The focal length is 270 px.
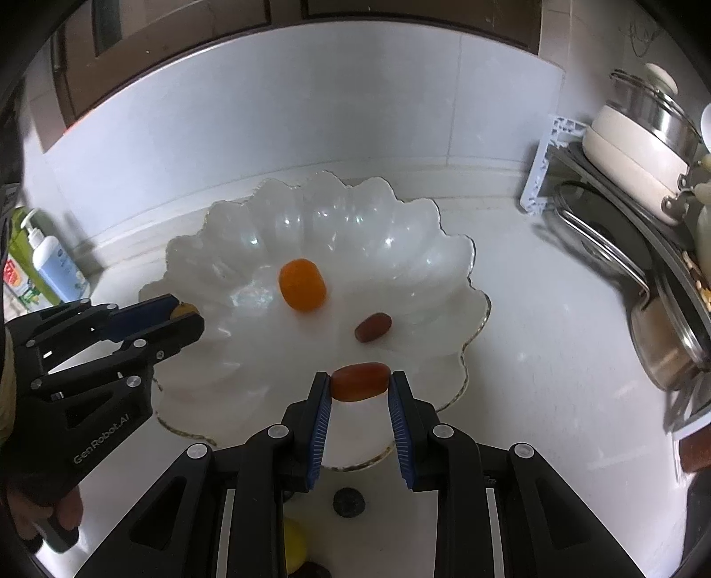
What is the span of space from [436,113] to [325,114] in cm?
13.8

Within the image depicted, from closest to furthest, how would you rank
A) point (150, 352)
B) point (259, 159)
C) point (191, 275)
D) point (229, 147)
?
point (150, 352) < point (191, 275) < point (229, 147) < point (259, 159)

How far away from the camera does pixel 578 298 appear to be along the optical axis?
256 mm

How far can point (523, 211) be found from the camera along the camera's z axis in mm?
355

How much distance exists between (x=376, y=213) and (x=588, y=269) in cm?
30.9

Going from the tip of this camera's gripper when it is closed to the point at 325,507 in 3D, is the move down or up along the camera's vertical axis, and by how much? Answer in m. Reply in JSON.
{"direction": "down", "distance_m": 0.107}

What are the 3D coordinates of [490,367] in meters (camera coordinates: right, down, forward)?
(0.114, 0.054, 0.216)

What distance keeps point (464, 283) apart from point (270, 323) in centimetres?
17.0

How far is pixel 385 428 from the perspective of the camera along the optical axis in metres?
0.146

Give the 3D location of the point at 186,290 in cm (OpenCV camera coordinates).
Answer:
(-16.8, -1.5, 22.7)

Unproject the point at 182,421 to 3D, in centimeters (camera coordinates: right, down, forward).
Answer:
(-11.0, 7.2, 13.3)

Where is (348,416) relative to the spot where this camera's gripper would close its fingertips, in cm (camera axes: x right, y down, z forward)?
(-0.8, 3.7, 4.3)

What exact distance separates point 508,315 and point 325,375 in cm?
20.9

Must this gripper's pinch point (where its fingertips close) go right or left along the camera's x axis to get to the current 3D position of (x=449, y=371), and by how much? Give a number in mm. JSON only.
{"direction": "right", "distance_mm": 53}

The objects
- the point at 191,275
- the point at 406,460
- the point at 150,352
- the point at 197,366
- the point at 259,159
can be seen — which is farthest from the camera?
the point at 259,159

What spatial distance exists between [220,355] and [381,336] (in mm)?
142

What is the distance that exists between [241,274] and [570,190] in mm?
498

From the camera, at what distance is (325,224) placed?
0.283 metres

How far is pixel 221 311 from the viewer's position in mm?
245

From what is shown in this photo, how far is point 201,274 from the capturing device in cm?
24.5

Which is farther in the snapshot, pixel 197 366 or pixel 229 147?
pixel 229 147

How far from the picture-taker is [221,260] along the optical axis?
0.262 metres

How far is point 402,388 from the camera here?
4.14 inches

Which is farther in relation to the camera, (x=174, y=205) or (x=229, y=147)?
(x=174, y=205)

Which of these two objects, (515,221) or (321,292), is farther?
(515,221)

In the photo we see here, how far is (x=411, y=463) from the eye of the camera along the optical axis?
70mm

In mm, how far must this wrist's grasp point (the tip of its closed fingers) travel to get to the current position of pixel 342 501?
96
